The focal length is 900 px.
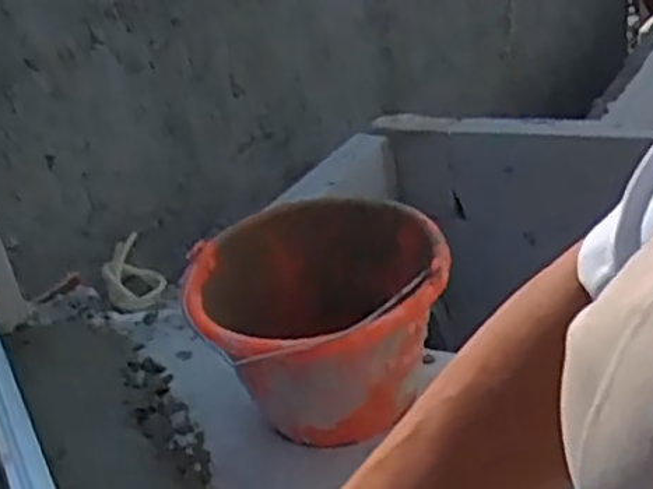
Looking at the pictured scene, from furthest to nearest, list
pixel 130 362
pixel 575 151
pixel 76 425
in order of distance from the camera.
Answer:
1. pixel 575 151
2. pixel 130 362
3. pixel 76 425

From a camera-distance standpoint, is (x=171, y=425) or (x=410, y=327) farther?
(x=171, y=425)

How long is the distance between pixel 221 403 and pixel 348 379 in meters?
0.22

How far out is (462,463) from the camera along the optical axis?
449mm

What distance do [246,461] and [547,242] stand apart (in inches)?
41.93

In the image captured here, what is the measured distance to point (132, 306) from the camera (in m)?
1.16

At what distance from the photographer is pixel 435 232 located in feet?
2.83

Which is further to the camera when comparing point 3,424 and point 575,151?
point 575,151

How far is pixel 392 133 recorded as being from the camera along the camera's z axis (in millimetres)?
1764

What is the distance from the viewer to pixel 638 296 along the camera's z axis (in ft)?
0.87

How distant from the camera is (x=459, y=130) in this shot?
1739mm

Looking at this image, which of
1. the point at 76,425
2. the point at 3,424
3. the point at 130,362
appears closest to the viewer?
the point at 3,424

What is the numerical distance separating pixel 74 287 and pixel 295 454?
0.45m

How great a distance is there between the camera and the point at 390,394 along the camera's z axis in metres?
0.82

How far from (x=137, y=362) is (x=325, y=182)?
0.67 meters

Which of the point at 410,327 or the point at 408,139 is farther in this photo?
the point at 408,139

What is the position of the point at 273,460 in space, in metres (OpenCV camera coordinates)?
(-0.050, 0.205, 0.856)

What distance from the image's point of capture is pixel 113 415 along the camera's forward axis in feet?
2.94

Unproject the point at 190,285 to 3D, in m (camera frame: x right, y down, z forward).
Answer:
(-0.128, 0.039, 0.856)

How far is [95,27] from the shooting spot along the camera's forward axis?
74.09 inches

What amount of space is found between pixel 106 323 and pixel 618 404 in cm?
92.3

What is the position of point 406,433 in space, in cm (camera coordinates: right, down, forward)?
(4.1, 9.8, 46.6)
